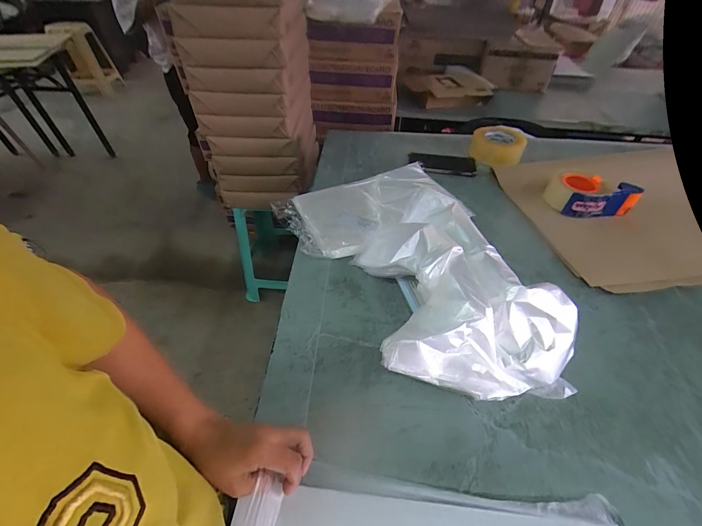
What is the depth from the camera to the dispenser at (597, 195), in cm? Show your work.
Edges: (543, 191), (637, 202)
Physical size across the line of sight ≈ 20.9 cm
Size in pixels = √((637 - 543)² + (202 - 191)²) = 95 px
Focal length ≈ 320 px
Distance = focal length · physical size / size in pixels = 320 · 20.9 / 95 = 70.4 cm
